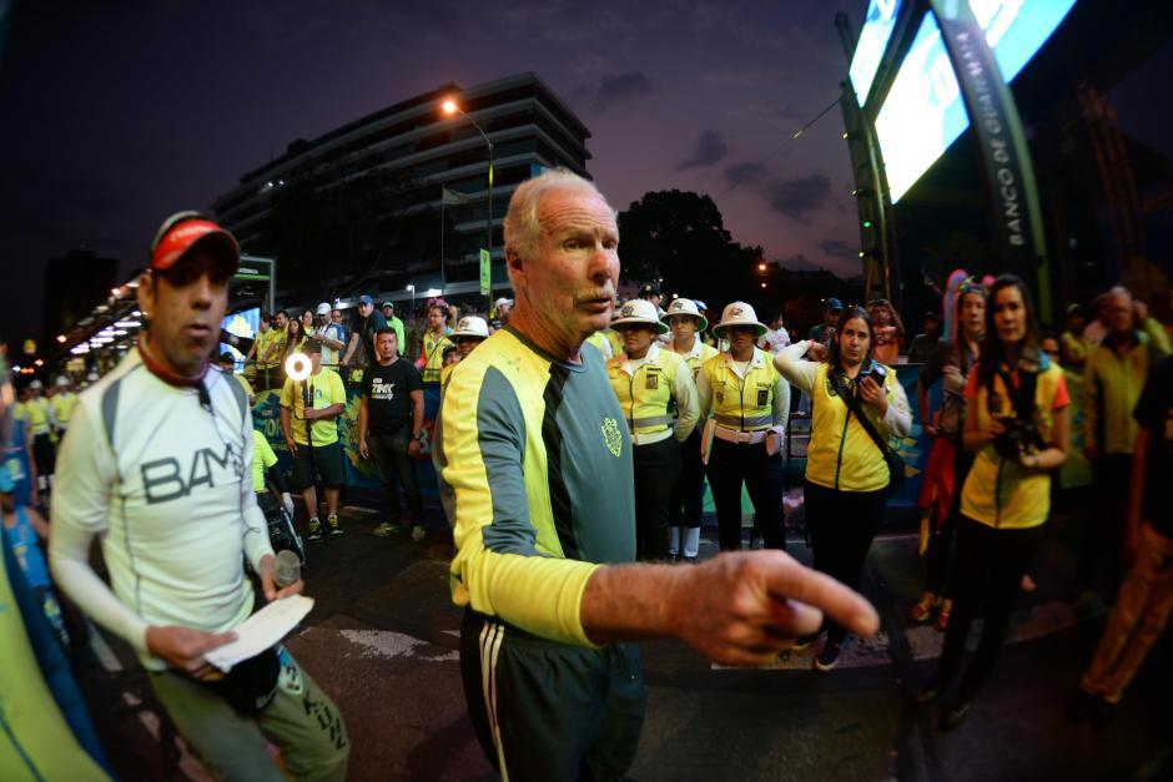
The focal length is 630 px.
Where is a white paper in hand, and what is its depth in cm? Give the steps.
Pixel: (261, 631)
Edge pixels: (212, 664), (311, 598)
Apparent size = √((311 - 212)² + (664 - 598)²) = 119 px
Real size ≈ 24.5 cm
Distance from the camera = focal length · real size / apparent size = 630 · 24.5 / 119 = 129.7 cm
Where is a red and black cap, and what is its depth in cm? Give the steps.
Pixel: (190, 237)
Edge pixels: (151, 242), (238, 245)
Apparent size = √((238 - 151)² + (245 - 242)²) = 87 px
Real size ≈ 16.7 cm
Distance from the camera = focal length · real size / apparent size = 630 · 16.7 / 87 = 120.9 cm
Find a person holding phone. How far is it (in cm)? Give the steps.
Pixel: (844, 452)
Edge pixels: (834, 666), (849, 307)
Apparent size = √((849 - 834)² + (666 - 307)²) = 359 px
Real size ≈ 165.7 cm
Distance from the camera = focal length · real size / apparent size = 630 · 165.7 / 359 = 290.8 cm
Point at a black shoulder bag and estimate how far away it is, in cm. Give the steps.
Pixel: (874, 435)
Edge pixels: (834, 372), (902, 483)
Apparent size = √((902 - 834)² + (483 - 372)²) = 130 px
Real size ≈ 61.9 cm
Distance from the camera = focal length · real size / apparent size = 630 · 61.9 / 130 = 300.0 cm
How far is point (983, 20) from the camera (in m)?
1.247
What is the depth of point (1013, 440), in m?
1.230
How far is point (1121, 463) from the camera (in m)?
1.184
